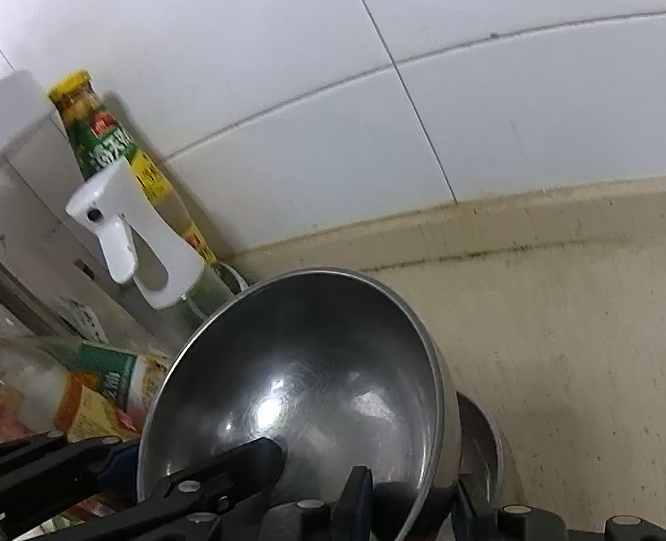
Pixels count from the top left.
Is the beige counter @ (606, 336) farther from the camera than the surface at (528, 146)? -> no
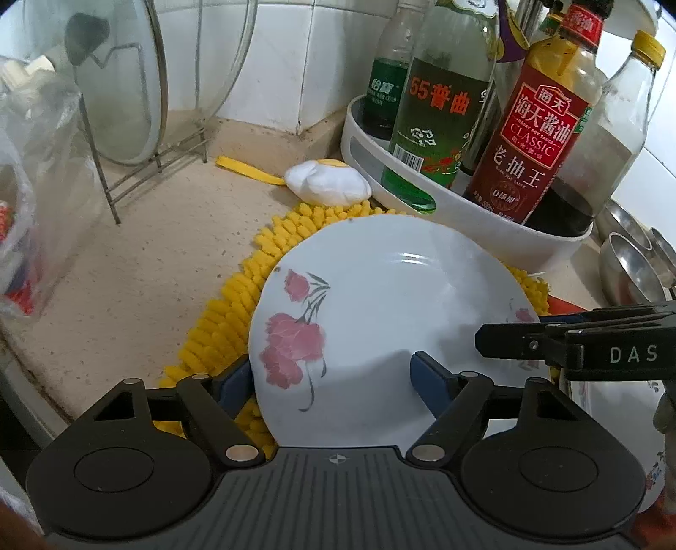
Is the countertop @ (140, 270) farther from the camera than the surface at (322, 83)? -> no
